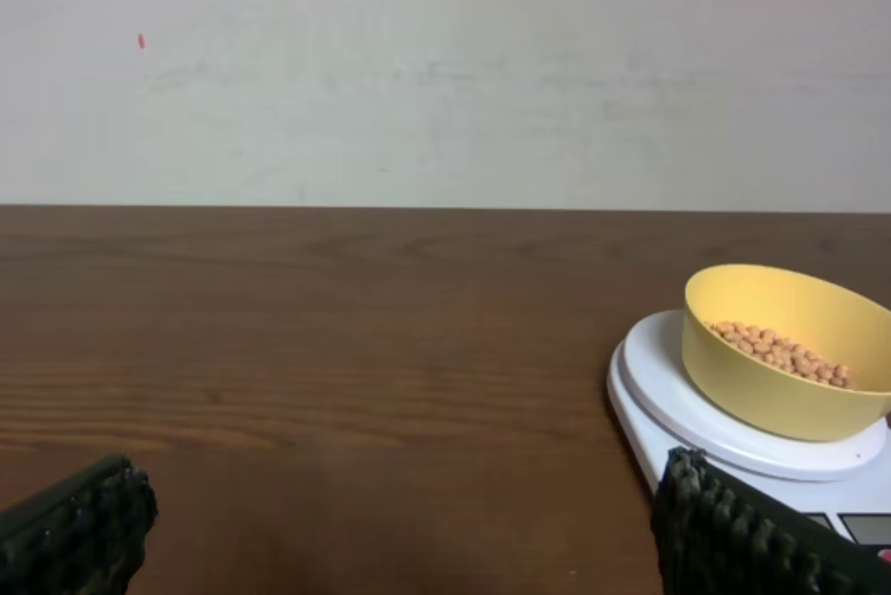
The remaining forward travel before the fingers are even with the pale yellow bowl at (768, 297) is 23.6 cm.
The depth of the scale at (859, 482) is 27.4 cm.
With respect to the fingers, the scale is located on the right.
To line the gripper up with the pale yellow bowl, it needs to move 22.7 cm right.
